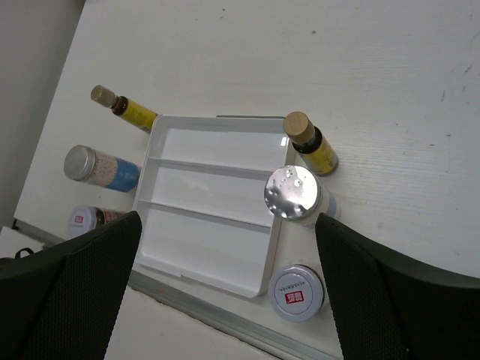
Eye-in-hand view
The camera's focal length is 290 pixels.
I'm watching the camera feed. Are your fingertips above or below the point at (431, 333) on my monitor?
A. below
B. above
B

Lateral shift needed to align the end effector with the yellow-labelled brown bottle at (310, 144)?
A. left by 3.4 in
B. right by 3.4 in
B

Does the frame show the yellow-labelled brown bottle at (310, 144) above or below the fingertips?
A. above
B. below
A

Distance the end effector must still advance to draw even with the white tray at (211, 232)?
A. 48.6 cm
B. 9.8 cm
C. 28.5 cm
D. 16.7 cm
D

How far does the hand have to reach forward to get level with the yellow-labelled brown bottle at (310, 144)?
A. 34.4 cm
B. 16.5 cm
B

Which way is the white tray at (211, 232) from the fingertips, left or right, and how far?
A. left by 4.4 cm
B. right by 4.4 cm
A

